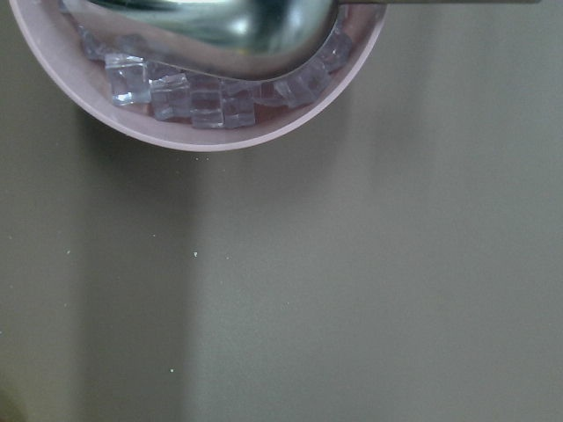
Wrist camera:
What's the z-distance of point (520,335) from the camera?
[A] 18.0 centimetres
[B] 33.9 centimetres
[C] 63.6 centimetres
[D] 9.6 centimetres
B
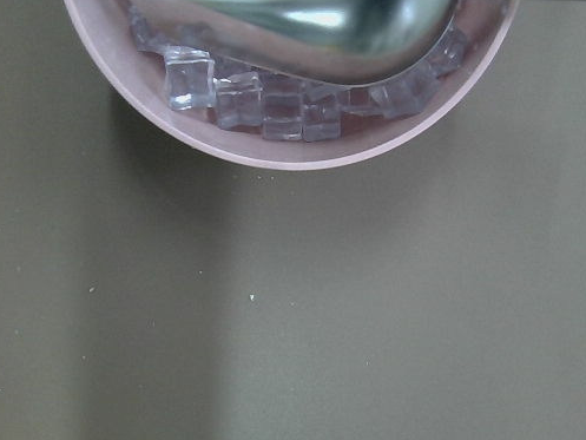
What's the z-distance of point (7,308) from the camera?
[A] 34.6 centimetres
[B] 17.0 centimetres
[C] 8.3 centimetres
A
